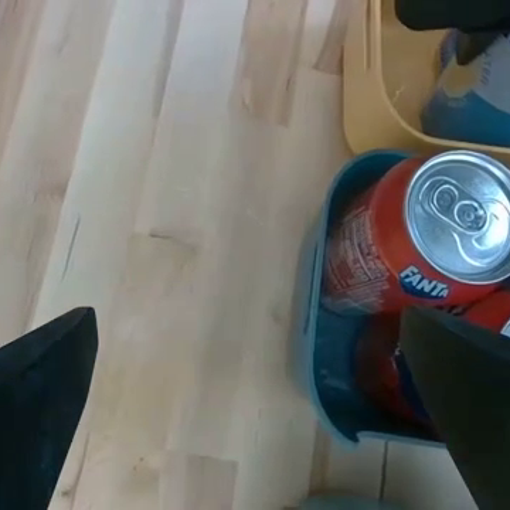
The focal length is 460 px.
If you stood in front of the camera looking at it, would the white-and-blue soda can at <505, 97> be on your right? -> no
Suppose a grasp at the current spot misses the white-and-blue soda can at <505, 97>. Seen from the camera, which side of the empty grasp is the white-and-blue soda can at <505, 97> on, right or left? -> right
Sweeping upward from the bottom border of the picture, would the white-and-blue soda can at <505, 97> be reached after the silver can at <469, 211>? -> yes
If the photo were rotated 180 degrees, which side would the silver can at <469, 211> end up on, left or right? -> left
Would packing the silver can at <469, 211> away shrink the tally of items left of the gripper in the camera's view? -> no
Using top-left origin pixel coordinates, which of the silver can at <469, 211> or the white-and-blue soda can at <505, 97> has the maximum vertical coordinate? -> the silver can
